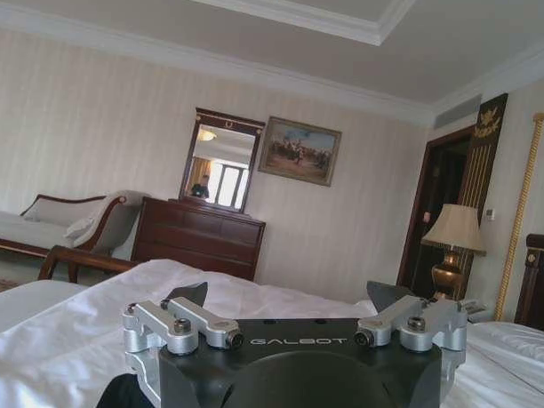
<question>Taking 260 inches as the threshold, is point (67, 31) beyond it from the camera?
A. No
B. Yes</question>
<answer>A. No</answer>
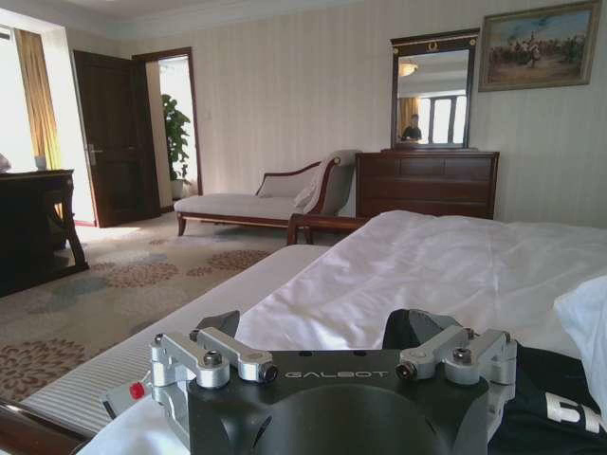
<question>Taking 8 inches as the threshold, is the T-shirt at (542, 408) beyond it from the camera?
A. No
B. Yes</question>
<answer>B. Yes</answer>
